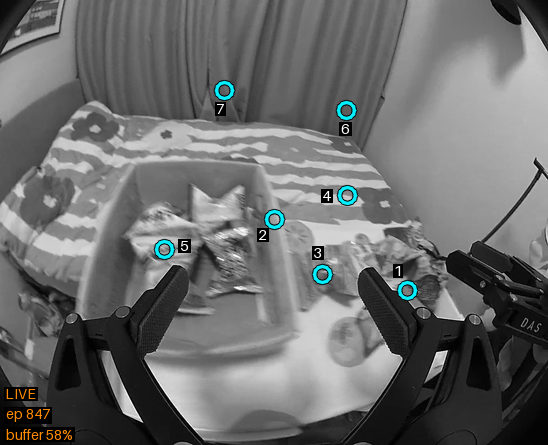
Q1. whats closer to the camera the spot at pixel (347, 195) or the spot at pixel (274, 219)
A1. spot at pixel (274, 219)

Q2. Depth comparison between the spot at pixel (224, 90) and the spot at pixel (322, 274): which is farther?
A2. spot at pixel (224, 90)

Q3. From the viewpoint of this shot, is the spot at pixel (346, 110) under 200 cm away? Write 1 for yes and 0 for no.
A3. 1

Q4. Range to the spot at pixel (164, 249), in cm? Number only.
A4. 27

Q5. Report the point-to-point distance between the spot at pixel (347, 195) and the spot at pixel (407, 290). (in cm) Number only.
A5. 58

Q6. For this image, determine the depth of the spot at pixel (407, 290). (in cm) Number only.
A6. 35

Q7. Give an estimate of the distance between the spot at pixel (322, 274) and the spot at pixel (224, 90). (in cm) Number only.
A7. 118

